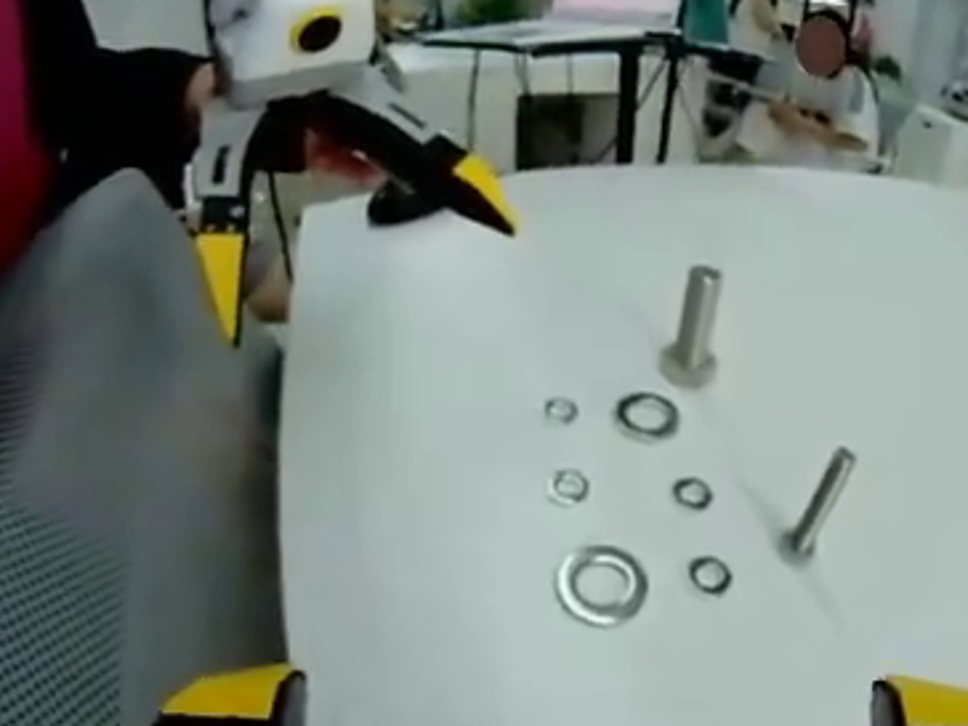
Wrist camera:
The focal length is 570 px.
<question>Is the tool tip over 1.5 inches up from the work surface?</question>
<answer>Yes.</answer>
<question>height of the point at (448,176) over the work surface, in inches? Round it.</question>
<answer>4</answer>
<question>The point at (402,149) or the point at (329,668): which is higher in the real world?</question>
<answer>point at (402,149)</answer>
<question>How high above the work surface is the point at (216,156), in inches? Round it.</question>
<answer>6</answer>
